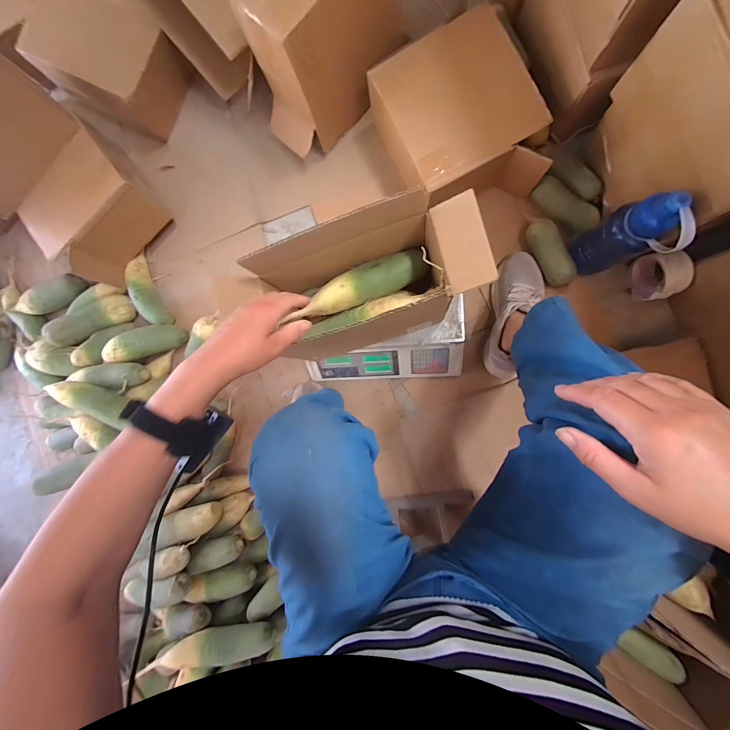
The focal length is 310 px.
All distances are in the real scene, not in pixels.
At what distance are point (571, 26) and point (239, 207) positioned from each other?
709 millimetres

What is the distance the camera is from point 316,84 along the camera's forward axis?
0.561m

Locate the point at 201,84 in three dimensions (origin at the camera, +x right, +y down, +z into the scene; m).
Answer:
(-0.397, -0.679, 0.744)

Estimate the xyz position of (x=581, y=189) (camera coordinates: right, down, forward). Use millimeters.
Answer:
(438, -355, 623)

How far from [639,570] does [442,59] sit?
77.1cm

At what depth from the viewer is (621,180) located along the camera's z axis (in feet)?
1.900

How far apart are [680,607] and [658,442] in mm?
625

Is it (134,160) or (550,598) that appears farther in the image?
(134,160)

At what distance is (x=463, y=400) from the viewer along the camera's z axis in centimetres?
68.9

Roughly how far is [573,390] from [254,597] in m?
0.751

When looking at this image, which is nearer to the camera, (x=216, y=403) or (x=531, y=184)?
(x=531, y=184)

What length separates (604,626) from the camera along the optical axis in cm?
29.2

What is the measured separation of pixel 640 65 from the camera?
44.2 centimetres

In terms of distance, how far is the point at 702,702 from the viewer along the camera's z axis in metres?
0.545

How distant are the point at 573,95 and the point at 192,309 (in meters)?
0.892

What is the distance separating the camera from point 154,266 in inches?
30.04

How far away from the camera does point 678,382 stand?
238 mm

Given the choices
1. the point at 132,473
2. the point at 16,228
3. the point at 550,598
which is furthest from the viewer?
the point at 16,228

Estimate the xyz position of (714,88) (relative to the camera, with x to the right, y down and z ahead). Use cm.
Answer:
(42.4, -33.6, 37.3)

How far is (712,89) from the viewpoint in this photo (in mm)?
375

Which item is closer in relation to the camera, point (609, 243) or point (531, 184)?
point (609, 243)

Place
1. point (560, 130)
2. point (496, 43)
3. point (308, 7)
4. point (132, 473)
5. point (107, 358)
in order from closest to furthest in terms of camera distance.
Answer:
1. point (132, 473)
2. point (308, 7)
3. point (496, 43)
4. point (560, 130)
5. point (107, 358)

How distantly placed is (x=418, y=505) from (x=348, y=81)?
34.95 inches
